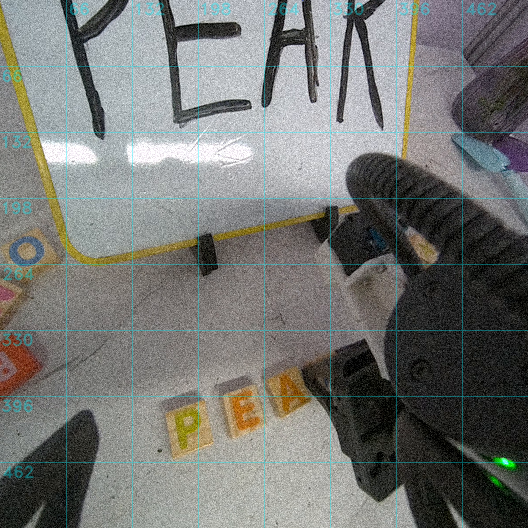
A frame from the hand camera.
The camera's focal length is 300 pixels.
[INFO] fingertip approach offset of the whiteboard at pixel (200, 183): 7.6 inches
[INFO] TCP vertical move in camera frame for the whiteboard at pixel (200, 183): up
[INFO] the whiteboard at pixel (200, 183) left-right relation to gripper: left
